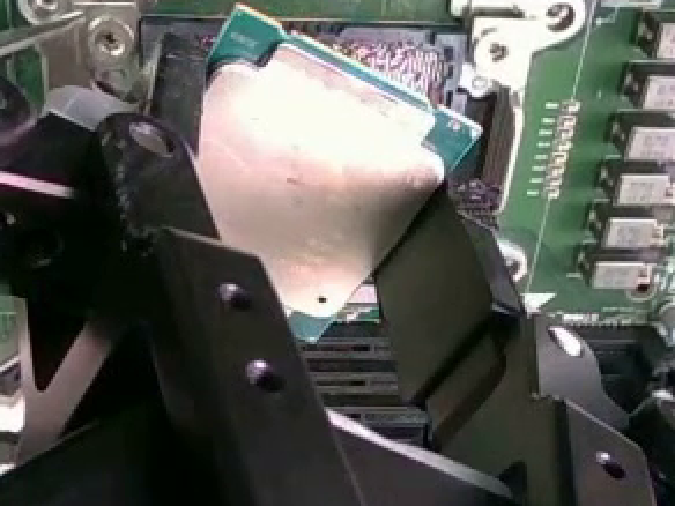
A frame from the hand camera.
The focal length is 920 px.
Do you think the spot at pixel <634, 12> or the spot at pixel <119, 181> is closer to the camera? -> the spot at pixel <119, 181>
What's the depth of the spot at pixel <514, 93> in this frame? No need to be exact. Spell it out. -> eighteen centimetres
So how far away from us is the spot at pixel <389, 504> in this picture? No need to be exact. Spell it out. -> nine centimetres
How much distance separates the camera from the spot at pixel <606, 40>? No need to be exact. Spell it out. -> eighteen centimetres
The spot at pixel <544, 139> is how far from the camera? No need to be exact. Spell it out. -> nineteen centimetres
